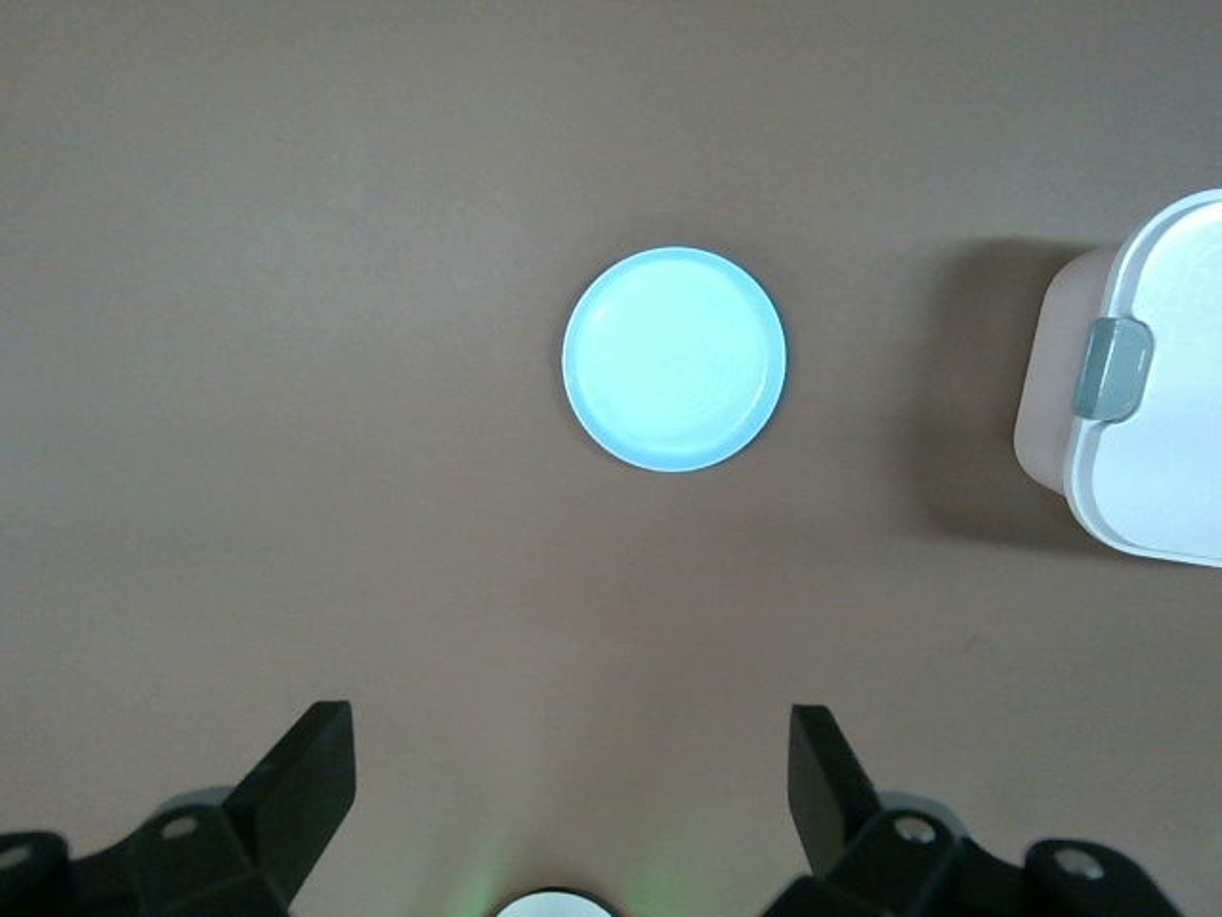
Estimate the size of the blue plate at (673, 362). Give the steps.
Physical size ~ 18.4 cm
Edge pixels: (673, 249), (673, 470)
Apparent size = 470 - 249 = 221 px
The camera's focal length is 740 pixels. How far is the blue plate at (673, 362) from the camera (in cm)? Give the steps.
Depth = focal length * physical size / apparent size = 740 * 18.4 / 221 = 61.6 cm
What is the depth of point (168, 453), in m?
0.67
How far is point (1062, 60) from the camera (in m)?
0.58
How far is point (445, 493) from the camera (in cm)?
66.4
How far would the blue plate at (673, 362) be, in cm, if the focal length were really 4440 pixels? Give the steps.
Depth = focal length * physical size / apparent size = 4440 * 18.4 / 221 = 369.7 cm
